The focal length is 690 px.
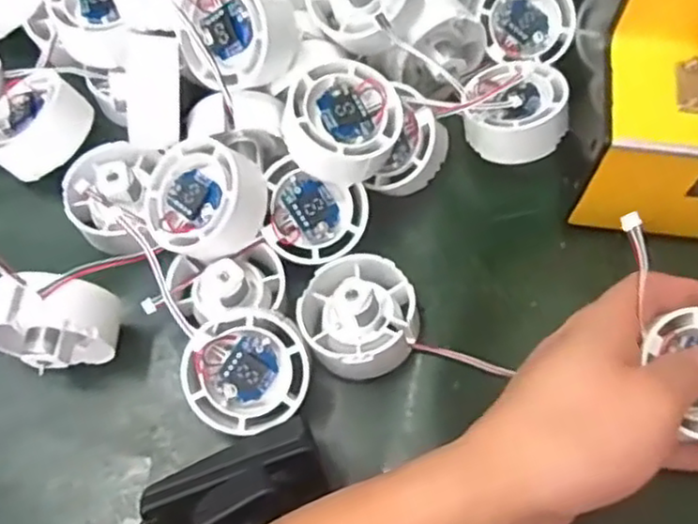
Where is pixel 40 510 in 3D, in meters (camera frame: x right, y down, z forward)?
(-0.137, 0.111, 0.310)

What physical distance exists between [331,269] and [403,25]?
129 millimetres

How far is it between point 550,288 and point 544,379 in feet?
0.374

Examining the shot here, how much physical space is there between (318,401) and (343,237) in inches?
3.18

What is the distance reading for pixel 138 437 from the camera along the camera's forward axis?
1.047ft

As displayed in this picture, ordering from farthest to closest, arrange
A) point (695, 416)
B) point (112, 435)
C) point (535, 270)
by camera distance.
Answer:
point (535, 270), point (112, 435), point (695, 416)

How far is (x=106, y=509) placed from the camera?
30.5 centimetres

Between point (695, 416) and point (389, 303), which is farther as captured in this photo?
point (389, 303)

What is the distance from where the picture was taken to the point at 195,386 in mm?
299

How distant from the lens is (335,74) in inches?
12.97

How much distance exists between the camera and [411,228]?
0.361 m

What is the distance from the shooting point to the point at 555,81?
1.164ft

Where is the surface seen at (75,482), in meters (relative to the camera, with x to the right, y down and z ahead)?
(-0.123, 0.099, 0.312)

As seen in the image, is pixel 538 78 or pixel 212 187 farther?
pixel 538 78

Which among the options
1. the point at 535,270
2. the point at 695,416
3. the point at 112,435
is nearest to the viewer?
the point at 695,416

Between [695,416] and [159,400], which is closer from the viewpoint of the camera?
[695,416]

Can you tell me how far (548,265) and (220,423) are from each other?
0.181m

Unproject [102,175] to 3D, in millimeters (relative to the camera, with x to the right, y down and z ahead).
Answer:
(-120, -42, 345)

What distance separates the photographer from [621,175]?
0.361m

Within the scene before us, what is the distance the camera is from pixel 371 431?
31.5 centimetres

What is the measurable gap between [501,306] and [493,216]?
0.053 metres

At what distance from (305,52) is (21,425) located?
0.225m

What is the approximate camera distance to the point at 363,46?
0.360 metres
